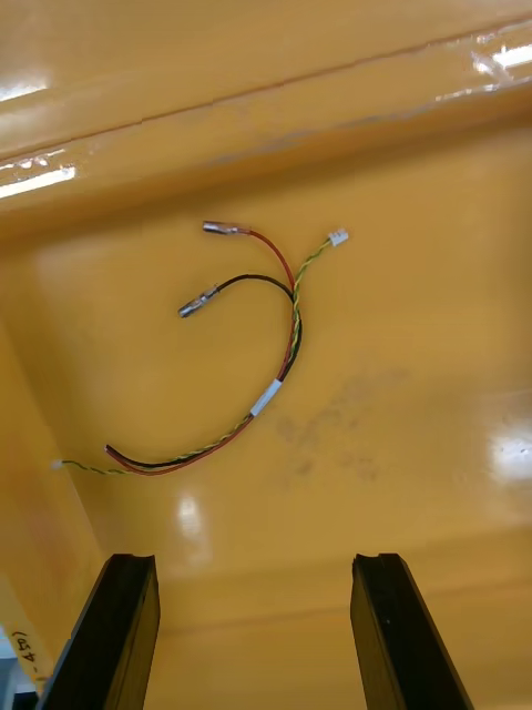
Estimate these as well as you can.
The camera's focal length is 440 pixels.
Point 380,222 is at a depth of 0.203 metres.
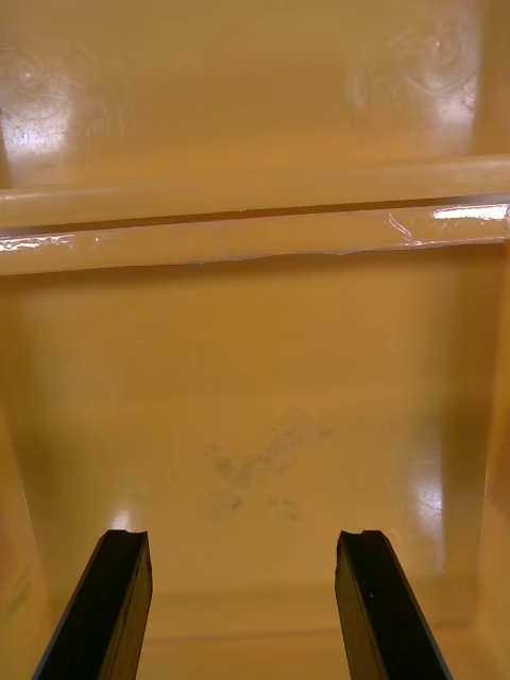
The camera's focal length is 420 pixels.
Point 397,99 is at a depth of 0.213 metres.
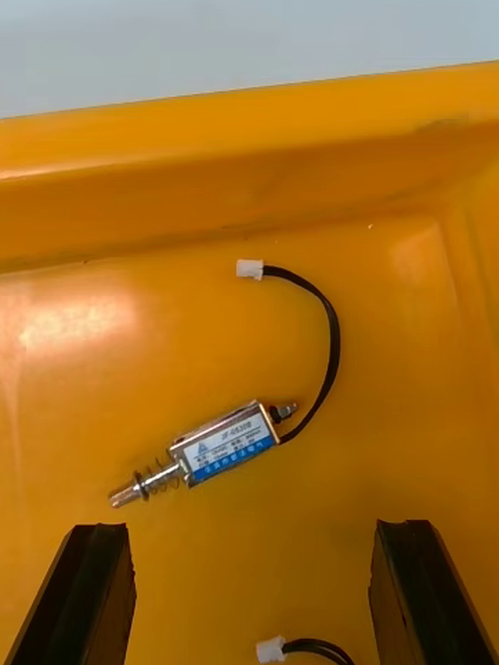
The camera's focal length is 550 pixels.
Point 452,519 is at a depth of 0.184 metres.
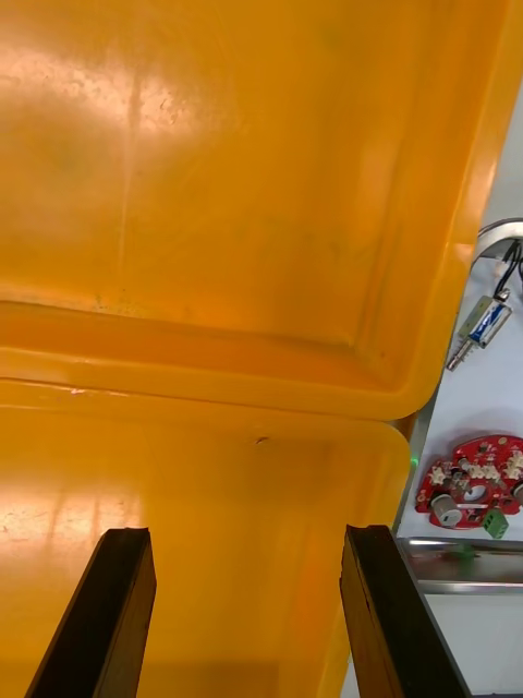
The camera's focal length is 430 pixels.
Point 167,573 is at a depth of 0.302 metres.
